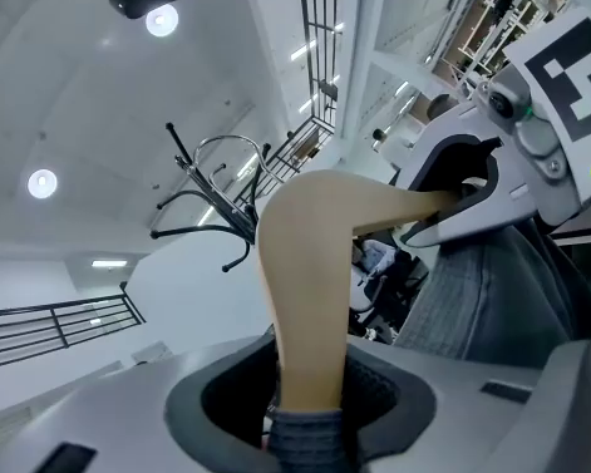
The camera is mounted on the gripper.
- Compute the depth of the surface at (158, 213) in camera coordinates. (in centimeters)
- Its depth is about 558.2 centimeters.
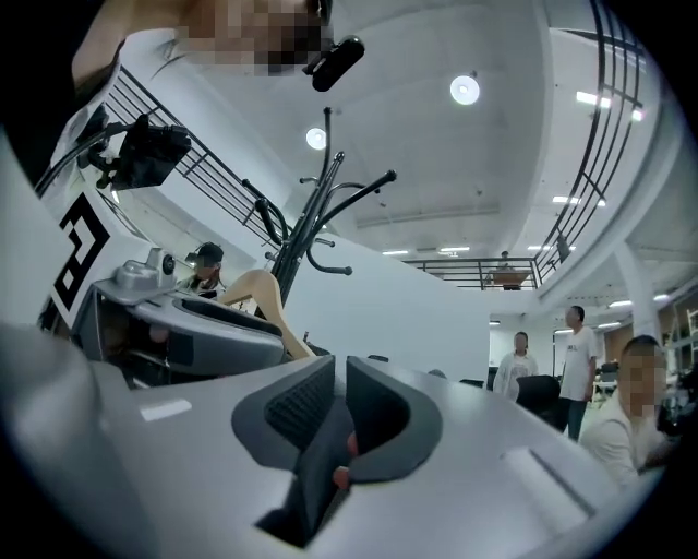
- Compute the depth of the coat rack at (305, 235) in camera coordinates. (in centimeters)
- Its depth is about 35.9 centimeters.
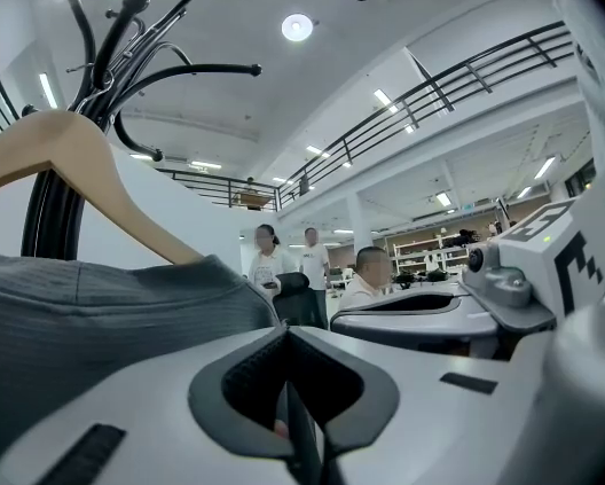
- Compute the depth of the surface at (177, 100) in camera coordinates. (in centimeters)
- Its depth is about 328.5 centimeters.
